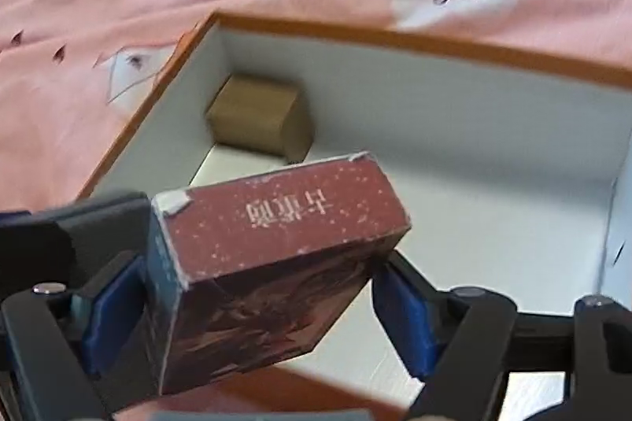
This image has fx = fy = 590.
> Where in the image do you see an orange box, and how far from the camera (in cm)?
(x=429, y=42), 34.9 centimetres
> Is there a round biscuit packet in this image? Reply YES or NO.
NO
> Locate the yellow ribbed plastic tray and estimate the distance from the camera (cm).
yellow ribbed plastic tray not found
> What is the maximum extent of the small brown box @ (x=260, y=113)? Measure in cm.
8.1 centimetres
